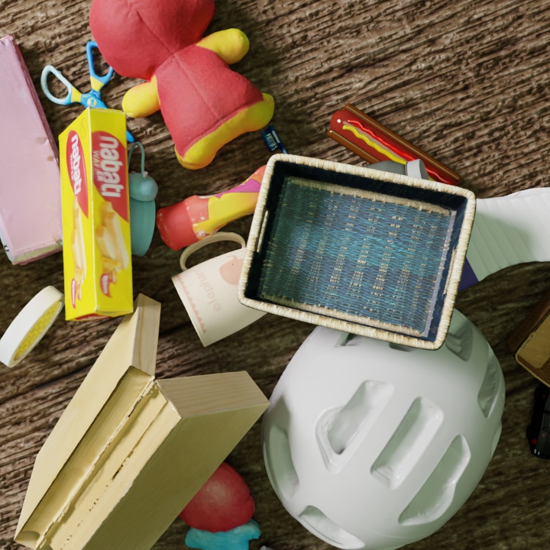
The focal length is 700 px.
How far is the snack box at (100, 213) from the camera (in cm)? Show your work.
Endpoints: (90, 108), (100, 317)
Physical size ≈ 21.0 cm
Apparent size = √((100 - 90)² + (317 - 108)²) = 209 px
Depth = focal length × physical size / apparent size = 700 × 21.0 / 209 = 70.3 cm
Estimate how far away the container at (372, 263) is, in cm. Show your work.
Endpoints: (251, 224), (462, 271)
Physical size ≈ 19.9 cm
Apparent size = √((462 - 251)² + (271 - 224)²) = 216 px
Depth = focal length × physical size / apparent size = 700 × 19.9 / 216 = 64.5 cm
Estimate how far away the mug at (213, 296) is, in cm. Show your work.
Endpoints: (199, 240), (242, 329)
Physical size ≈ 10.4 cm
Apparent size = √((242 - 199)² + (329 - 240)²) = 99 px
Depth = focal length × physical size / apparent size = 700 × 10.4 / 99 = 73.5 cm
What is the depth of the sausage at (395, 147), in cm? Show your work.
Endpoints: (338, 109), (455, 185)
Physical size ≈ 14.6 cm
Apparent size = √((455 - 338)² + (185 - 109)²) = 140 px
Depth = focal length × physical size / apparent size = 700 × 14.6 / 140 = 73.0 cm
